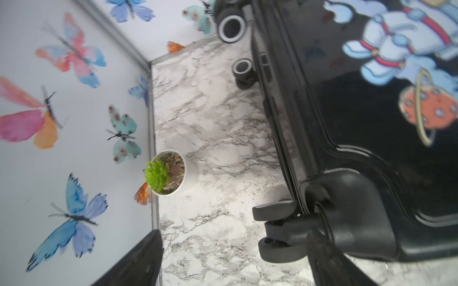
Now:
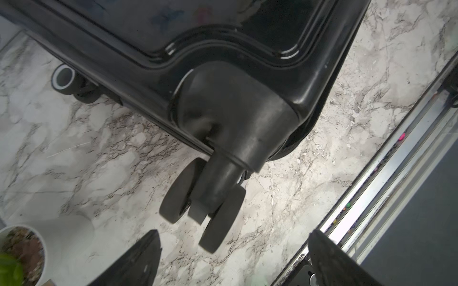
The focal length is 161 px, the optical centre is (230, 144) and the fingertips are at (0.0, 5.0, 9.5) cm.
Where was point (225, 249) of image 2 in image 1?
[277, 273]
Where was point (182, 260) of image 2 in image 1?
[240, 252]
